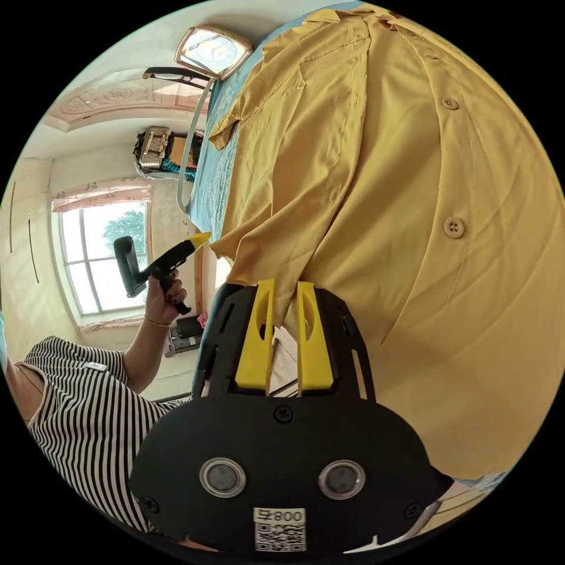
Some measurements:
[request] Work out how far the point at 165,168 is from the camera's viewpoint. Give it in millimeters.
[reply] 1393 mm.
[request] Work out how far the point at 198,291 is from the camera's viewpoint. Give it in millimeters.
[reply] 3154 mm.
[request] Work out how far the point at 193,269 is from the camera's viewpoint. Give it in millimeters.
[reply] 2892 mm.
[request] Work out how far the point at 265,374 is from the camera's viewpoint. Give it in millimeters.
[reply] 62 mm.
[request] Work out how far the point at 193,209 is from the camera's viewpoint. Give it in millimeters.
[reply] 690 mm.
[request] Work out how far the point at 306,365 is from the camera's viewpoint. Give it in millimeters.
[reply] 65 mm.
